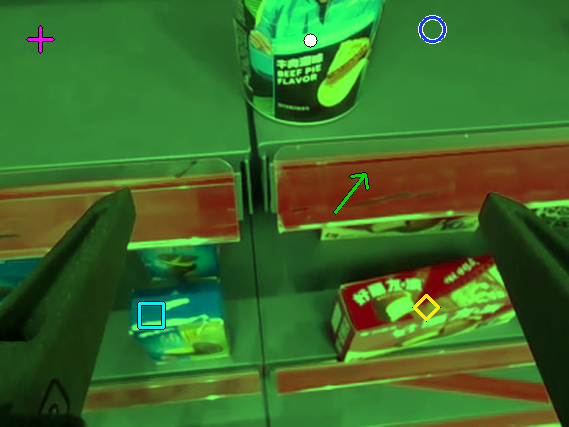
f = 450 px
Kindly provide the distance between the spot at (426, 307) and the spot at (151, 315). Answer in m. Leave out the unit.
0.299
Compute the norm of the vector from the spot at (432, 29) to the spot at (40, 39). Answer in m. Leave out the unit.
0.244
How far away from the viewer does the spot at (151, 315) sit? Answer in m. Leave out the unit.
0.469
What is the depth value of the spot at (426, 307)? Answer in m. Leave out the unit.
0.502
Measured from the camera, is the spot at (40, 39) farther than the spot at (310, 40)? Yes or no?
yes
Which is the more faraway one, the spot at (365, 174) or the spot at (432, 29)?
spot at (432, 29)
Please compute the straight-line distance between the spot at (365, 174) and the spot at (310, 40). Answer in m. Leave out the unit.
0.074
